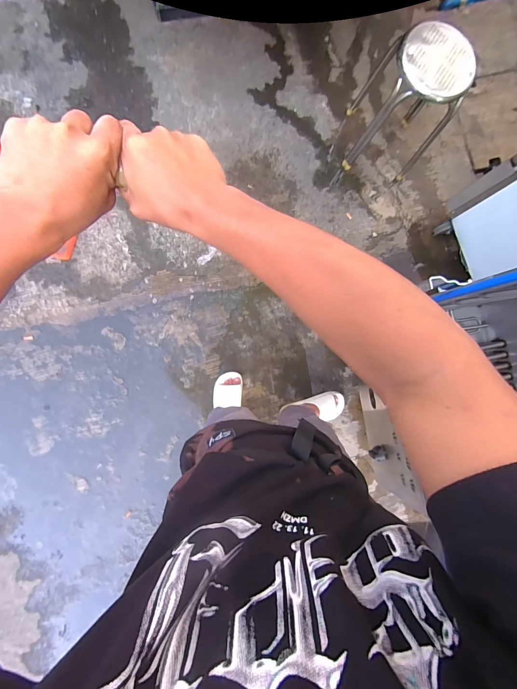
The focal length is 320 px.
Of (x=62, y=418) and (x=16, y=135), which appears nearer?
(x=16, y=135)

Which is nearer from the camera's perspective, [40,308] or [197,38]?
[40,308]

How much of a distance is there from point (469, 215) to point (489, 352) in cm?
58.1

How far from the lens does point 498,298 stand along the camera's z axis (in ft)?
3.79

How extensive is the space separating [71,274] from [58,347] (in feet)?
0.99

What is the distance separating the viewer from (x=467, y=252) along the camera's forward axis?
1.41m

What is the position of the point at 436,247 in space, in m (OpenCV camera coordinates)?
(0.874, -0.478, 1.577)

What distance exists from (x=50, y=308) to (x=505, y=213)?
5.867 feet

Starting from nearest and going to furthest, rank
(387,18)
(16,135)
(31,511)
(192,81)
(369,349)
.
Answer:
(369,349)
(16,135)
(31,511)
(192,81)
(387,18)

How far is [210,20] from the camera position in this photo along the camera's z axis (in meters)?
1.45

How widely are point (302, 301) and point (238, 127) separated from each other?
1526 millimetres

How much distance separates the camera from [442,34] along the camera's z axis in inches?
44.76

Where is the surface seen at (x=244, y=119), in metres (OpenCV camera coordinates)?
(-0.064, -1.014, 1.446)

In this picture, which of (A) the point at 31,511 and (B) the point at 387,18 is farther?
(B) the point at 387,18

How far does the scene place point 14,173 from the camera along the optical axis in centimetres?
26.6

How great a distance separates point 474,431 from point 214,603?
0.24 meters

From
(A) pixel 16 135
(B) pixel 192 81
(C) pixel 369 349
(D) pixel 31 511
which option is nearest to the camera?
(C) pixel 369 349

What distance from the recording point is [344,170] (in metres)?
1.56

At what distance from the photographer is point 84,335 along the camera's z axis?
1.30 meters

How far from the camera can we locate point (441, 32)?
113.6 cm

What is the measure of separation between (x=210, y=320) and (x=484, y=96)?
6.058 feet

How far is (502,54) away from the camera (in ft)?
5.40

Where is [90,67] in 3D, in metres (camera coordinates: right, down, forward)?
(-0.725, -1.198, 1.384)
